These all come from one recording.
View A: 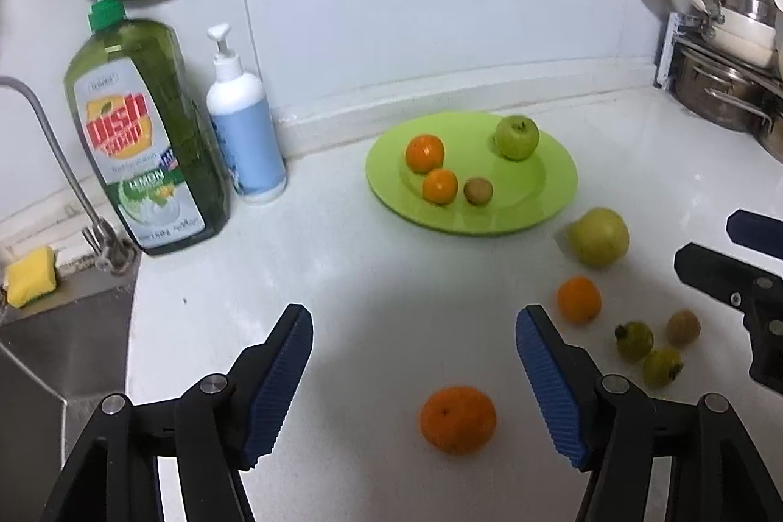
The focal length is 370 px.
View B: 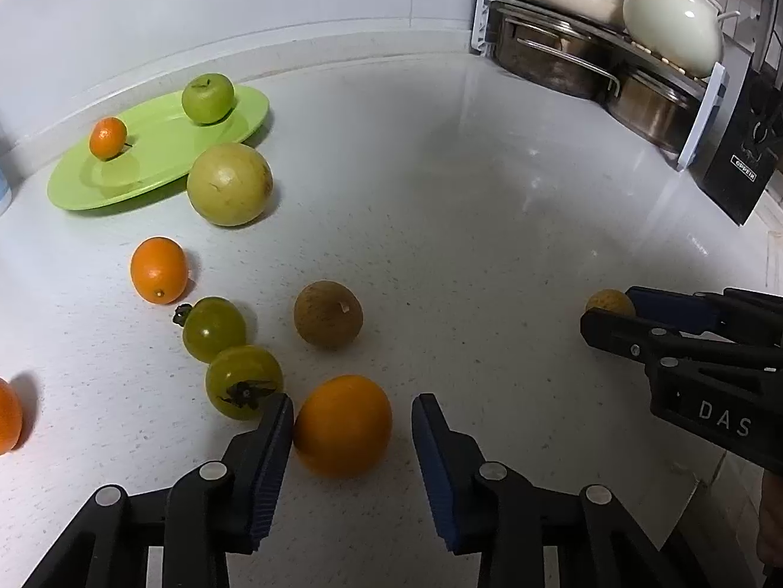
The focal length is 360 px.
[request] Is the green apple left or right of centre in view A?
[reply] right
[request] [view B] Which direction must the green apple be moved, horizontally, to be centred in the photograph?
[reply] right
